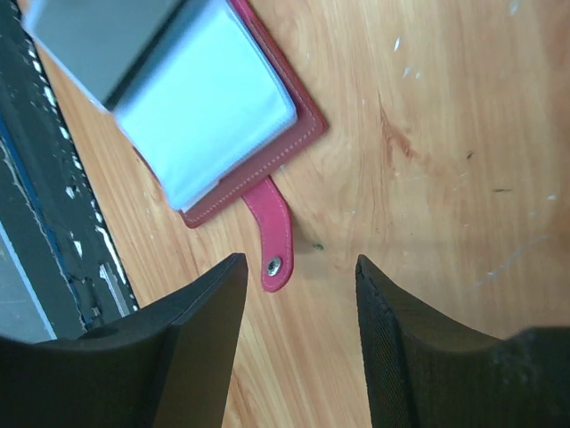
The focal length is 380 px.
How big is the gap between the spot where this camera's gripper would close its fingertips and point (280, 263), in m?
0.03

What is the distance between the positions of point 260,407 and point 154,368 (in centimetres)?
21.8

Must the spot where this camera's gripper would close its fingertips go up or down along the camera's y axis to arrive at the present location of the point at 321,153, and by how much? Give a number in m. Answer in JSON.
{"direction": "up", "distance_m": 0.046}

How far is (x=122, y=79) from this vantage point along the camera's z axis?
0.20 meters

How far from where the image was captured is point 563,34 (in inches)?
4.68

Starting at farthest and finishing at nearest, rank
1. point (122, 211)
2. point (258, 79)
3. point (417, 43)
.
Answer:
point (122, 211)
point (258, 79)
point (417, 43)

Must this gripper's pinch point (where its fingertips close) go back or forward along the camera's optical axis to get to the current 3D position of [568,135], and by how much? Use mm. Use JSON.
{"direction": "back", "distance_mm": 22}

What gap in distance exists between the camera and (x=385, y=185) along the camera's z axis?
0.544ft

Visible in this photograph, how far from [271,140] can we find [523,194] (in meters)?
0.11

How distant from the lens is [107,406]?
0.06 m

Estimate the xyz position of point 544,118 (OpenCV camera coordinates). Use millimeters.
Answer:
(93, -34, 129)

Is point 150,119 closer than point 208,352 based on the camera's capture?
No

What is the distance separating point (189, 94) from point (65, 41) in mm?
70

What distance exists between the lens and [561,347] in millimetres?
31

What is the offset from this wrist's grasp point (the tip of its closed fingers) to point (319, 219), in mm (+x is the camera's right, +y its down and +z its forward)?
(12, -16, 38)

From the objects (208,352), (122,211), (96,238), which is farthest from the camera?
(96,238)

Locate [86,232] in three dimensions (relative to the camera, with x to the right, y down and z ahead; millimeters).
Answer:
(-140, 13, 282)

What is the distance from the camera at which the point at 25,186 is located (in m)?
0.29

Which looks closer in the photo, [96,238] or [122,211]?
[122,211]

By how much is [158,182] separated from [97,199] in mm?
64

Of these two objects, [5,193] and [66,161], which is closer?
[66,161]

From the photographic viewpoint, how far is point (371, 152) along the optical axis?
16.4cm

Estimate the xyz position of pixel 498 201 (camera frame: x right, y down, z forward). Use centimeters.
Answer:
(8.5, -0.5, 14.6)

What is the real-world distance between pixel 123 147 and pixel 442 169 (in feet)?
0.59

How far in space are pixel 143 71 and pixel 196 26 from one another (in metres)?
0.04

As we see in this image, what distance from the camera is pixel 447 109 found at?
144 mm

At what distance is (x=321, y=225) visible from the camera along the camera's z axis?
188mm
